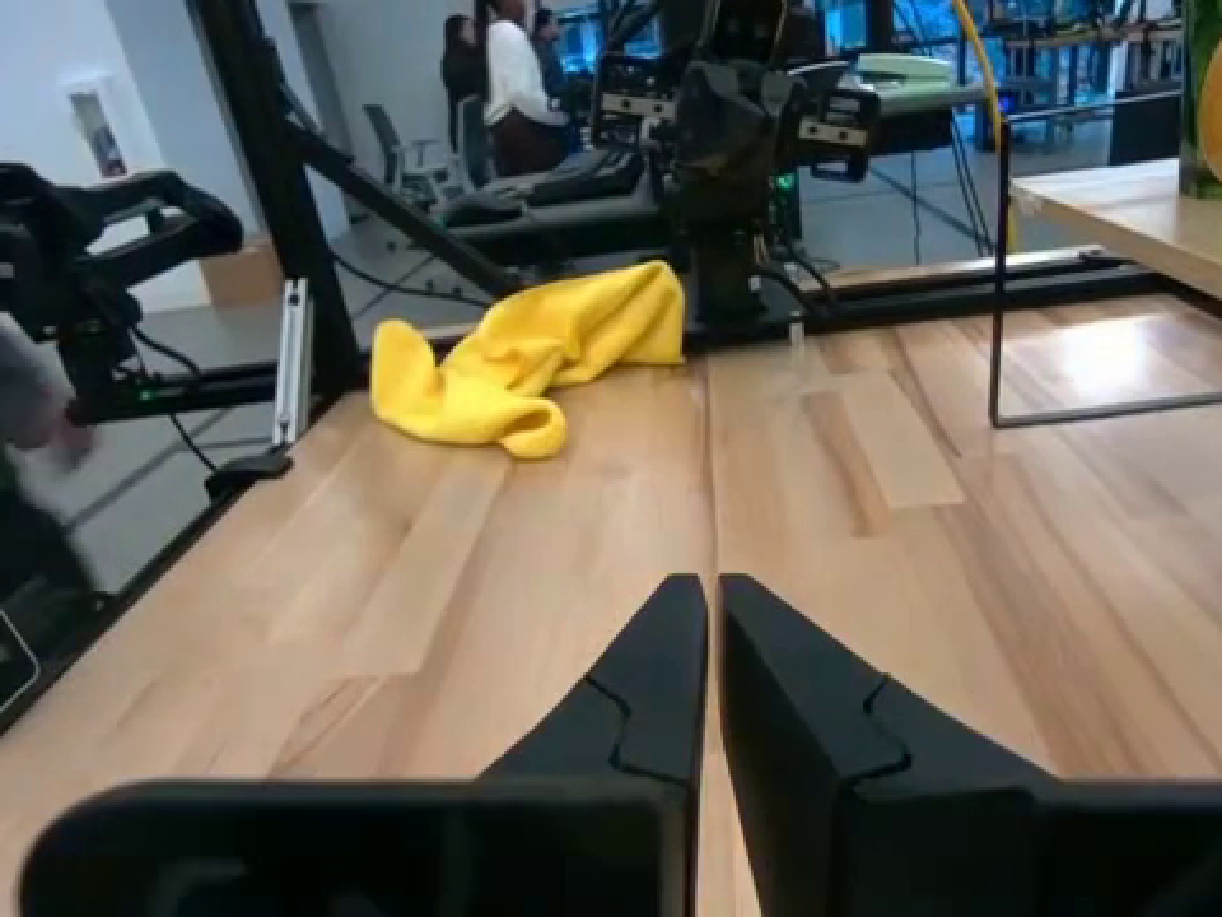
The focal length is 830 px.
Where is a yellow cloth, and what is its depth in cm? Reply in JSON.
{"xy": [576, 327], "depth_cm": 68.9}
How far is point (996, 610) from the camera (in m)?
0.36
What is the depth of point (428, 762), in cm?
32.6
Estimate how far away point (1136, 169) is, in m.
0.43
